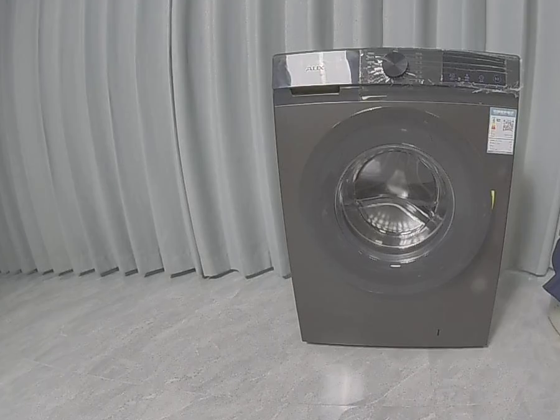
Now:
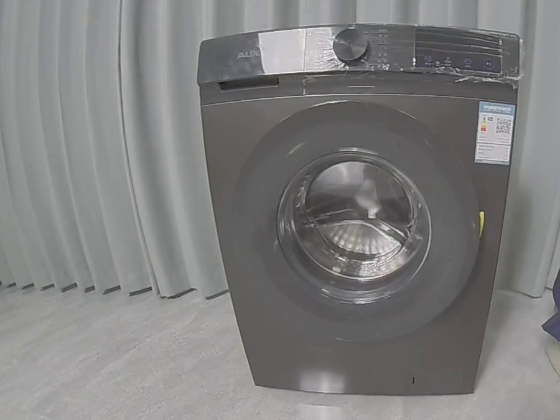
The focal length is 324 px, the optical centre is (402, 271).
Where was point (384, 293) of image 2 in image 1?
[414, 257]
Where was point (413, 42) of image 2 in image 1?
[440, 62]
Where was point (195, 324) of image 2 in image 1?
[239, 298]
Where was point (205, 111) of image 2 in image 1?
[277, 111]
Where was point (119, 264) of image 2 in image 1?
[164, 248]
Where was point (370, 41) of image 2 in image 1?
[409, 61]
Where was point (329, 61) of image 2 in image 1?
[378, 76]
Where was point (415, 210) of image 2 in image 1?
[439, 190]
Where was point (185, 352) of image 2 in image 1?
[233, 320]
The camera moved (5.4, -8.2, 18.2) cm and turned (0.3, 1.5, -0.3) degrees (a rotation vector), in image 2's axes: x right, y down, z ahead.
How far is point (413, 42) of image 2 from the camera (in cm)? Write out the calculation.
Same point in image 1: (440, 62)
Lens distortion: too large to triangulate
Depth ~ 47.6 cm
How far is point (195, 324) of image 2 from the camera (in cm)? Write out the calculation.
Same point in image 1: (239, 298)
Lens distortion: too large to triangulate
Depth ~ 108.3 cm
